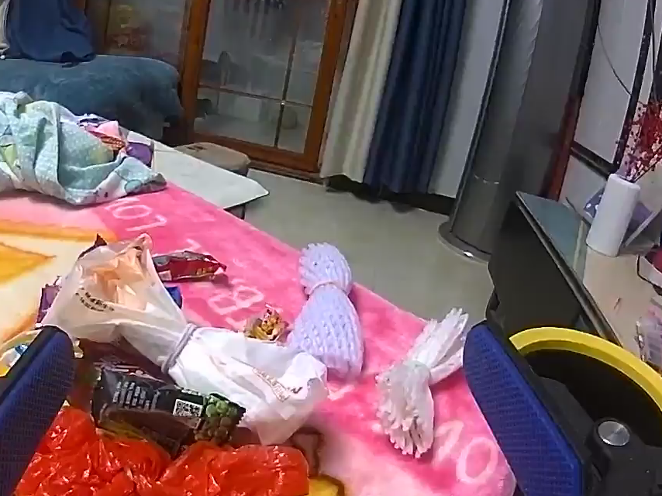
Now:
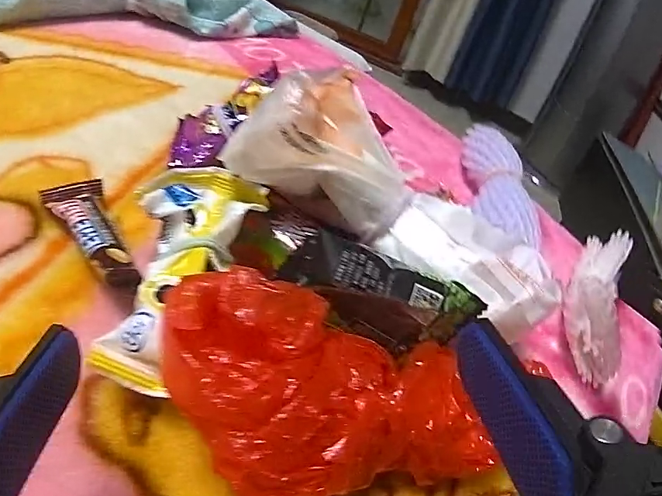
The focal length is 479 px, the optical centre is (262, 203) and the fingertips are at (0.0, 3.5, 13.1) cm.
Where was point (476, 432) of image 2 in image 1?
out of view
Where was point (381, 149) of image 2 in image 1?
[166, 299]
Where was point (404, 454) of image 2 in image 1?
out of view
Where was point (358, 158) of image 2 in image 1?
[140, 310]
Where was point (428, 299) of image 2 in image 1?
[189, 409]
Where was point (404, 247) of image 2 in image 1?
[188, 371]
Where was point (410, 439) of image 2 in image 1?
out of view
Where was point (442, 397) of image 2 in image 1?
[203, 480]
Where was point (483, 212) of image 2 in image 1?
[300, 324]
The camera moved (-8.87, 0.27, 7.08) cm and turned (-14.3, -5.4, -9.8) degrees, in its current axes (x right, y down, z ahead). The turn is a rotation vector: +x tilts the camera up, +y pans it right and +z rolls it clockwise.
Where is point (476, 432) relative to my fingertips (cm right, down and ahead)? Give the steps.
In image 1: out of view, so can't triangulate
Depth: about 14.5 cm
Right of the camera: about 7.7 cm
Down from the camera: about 8.2 cm
From the fingertips = (right, down, depth) - fingertips = (7.7, 8.2, 14.5) - (0.0, 3.5, 13.1) = (7.7, 4.7, 1.4) cm
Between the fingers? no
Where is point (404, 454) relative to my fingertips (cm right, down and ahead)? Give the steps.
In image 1: out of view, so can't triangulate
Depth: about 13.6 cm
Right of the camera: about 4.6 cm
Down from the camera: about 8.2 cm
From the fingertips = (right, down, depth) - fingertips = (4.6, 8.2, 13.6) - (0.0, 3.5, 13.1) = (4.6, 4.7, 0.5) cm
Between the fingers? no
